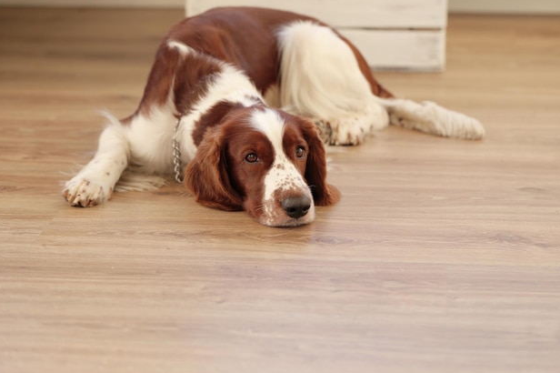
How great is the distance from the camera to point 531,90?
368 cm

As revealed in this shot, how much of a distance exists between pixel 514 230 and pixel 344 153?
788 mm

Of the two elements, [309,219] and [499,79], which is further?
[499,79]

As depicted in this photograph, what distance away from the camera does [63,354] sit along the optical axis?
1.60 m

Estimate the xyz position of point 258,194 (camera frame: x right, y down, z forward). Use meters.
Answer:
(-0.05, 0.02, 2.22)

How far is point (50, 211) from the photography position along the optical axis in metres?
2.31

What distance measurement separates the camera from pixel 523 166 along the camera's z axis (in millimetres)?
2742

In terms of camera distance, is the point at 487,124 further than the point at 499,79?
No

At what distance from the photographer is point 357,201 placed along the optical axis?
2.42 m

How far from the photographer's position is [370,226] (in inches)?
88.1

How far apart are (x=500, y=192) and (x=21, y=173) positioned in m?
1.40

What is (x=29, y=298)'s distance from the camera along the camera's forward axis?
5.95ft

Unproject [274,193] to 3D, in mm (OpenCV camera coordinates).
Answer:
(-15, 17, 2180)

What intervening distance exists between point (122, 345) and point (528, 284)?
2.90 feet

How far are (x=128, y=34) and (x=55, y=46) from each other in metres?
0.54

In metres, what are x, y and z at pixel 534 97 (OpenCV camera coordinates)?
(1.03, -0.36, 3.57)

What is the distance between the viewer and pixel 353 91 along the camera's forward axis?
3.16 m

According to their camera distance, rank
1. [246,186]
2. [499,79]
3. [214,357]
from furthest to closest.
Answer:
[499,79] > [246,186] > [214,357]

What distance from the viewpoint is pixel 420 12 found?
3972mm

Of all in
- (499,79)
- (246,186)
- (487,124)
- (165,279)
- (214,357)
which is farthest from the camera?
(499,79)

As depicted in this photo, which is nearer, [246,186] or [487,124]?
[246,186]

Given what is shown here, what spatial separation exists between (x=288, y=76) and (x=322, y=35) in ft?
0.69

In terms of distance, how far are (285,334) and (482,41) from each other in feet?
11.2
